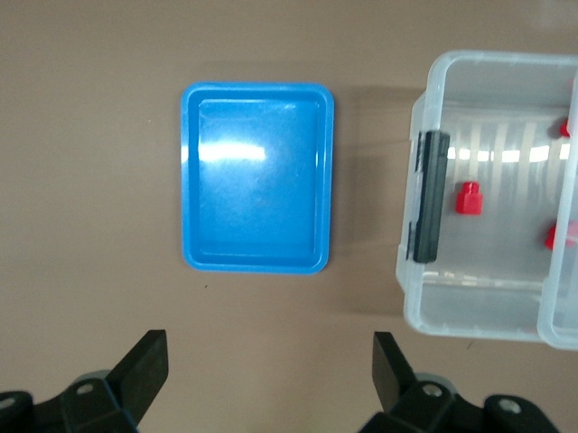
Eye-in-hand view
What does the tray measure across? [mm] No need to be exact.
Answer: approximately 263 millimeters
